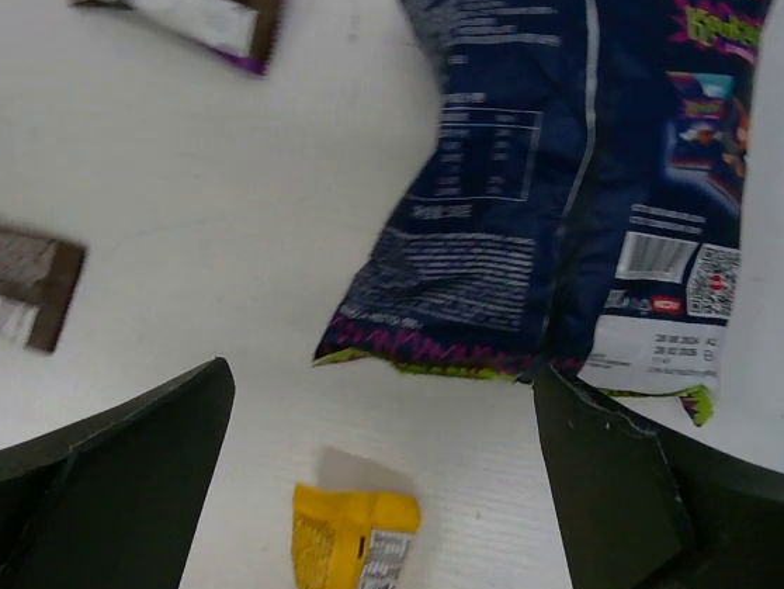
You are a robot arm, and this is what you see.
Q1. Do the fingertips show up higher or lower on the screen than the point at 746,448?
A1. higher

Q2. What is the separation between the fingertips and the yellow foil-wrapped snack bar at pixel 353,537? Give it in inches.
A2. 5.6

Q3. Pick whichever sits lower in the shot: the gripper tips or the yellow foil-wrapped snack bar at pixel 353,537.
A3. the yellow foil-wrapped snack bar at pixel 353,537

